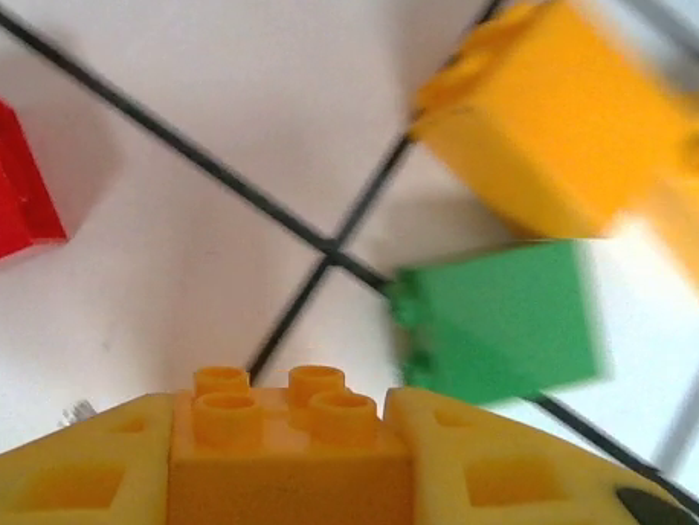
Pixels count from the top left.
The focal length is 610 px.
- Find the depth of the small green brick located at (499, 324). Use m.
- around 0.127 meters
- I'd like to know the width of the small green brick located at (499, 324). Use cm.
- around 4.0 centimeters
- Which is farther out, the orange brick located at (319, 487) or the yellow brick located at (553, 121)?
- the yellow brick
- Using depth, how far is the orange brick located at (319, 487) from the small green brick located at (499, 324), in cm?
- around 7.4 centimeters
